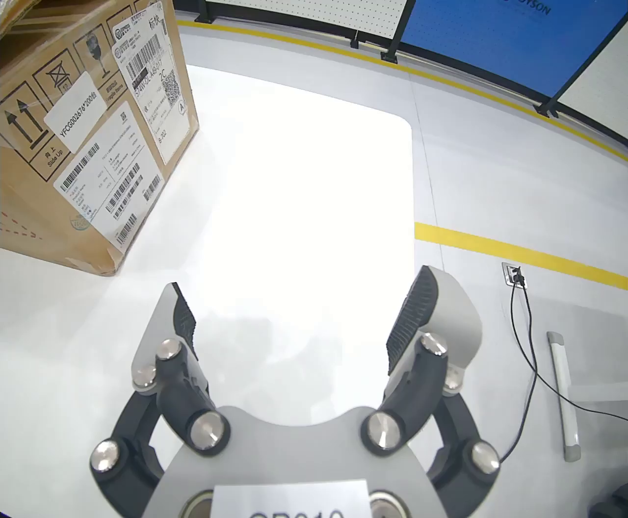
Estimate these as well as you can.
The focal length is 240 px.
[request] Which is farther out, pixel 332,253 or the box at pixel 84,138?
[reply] pixel 332,253
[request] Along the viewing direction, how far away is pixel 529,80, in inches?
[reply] 69.3 in
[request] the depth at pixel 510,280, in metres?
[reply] 1.045 m
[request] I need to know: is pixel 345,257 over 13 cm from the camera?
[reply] yep
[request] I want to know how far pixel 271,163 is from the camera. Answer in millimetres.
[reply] 306 mm
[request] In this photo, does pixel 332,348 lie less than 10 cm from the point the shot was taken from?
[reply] nope
